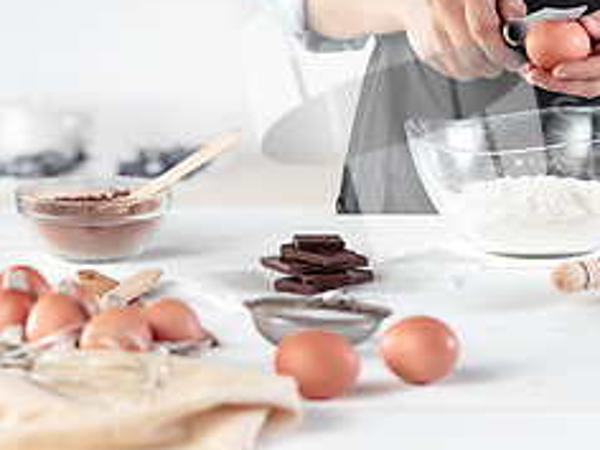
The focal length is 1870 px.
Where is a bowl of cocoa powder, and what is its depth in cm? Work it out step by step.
Location: (92, 217)
Edges: (19, 212), (161, 219)
Size in the image = √((161 − 19)² + (219 − 212)²) = 142 px
Real size ≈ 11.1 cm
Distance = focal length × real size ÷ size in the image = 1870 × 11.1 ÷ 142 = 146.2 cm
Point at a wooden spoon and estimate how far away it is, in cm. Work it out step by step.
Location: (186, 166)
Edges: (125, 199), (240, 133)
Size in the image = √((240 − 125)² + (199 − 133)²) = 133 px
Real size ≈ 10.2 cm
Distance = focal length × real size ÷ size in the image = 1870 × 10.2 ÷ 133 = 143.4 cm
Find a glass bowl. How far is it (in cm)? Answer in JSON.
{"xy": [537, 176], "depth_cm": 153.2}
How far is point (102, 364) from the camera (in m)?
1.138
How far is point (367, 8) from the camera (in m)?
1.656
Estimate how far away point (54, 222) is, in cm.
145.4
